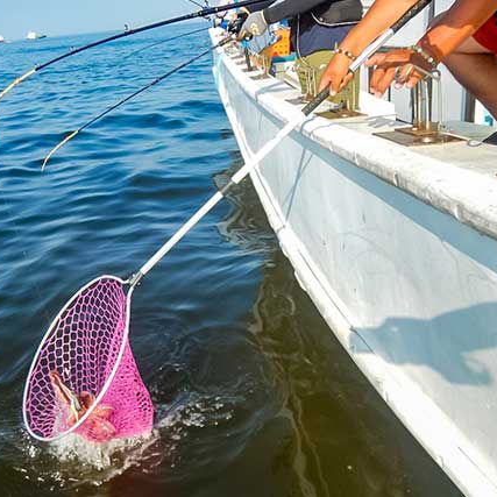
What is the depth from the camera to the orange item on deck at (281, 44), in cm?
502.0
